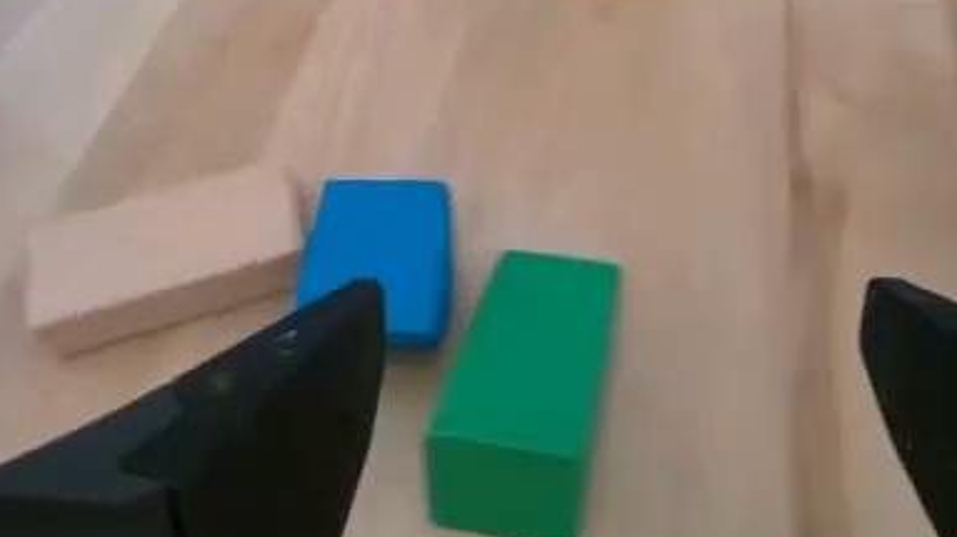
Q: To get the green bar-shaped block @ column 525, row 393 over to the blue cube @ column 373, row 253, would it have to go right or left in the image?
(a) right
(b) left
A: b
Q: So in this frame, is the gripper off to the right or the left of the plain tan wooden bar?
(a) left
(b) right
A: b
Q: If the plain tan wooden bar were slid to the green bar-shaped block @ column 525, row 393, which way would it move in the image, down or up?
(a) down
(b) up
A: a
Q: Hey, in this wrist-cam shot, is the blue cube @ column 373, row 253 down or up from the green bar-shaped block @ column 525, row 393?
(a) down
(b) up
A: b
